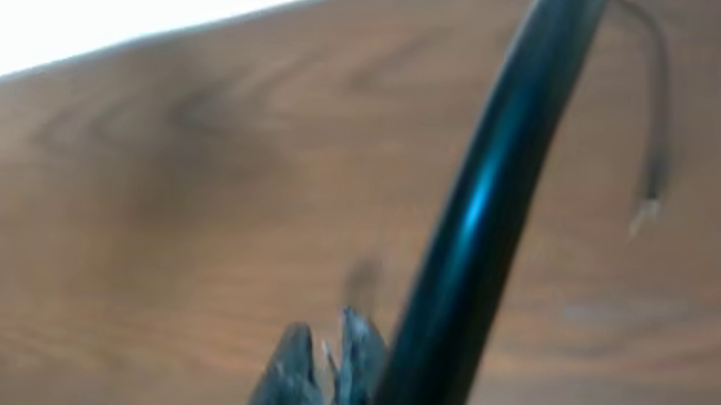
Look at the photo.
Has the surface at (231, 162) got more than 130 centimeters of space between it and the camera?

no

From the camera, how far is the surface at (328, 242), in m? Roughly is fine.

0.52 meters, roughly.

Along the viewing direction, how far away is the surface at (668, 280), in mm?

Approximately 423 millimeters.

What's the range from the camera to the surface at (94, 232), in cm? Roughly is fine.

Close to 62 centimeters.

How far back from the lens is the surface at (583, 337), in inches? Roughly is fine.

Approximately 17 inches.

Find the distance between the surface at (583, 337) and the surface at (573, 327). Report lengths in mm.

Straight line: 8 millimeters.

